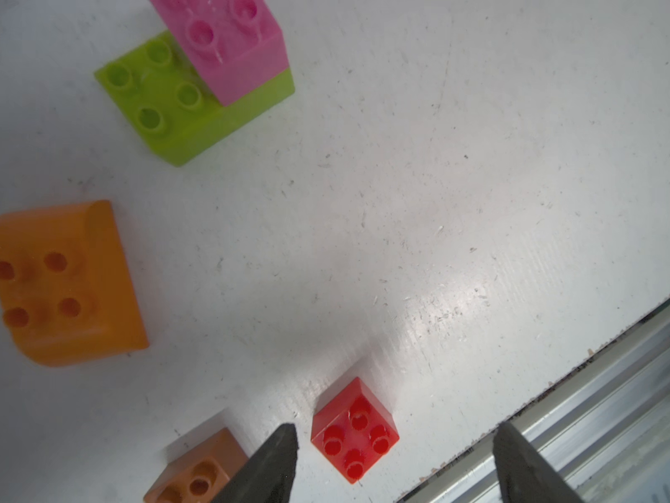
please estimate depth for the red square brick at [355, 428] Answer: The depth is 5.0 in.
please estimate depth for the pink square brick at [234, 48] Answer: The depth is 4.4 in.
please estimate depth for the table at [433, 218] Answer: The depth is 5.8 in.
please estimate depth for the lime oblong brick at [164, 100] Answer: The depth is 5.1 in.
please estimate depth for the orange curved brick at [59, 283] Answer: The depth is 4.8 in.
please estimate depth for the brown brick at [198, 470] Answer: The depth is 4.9 in.
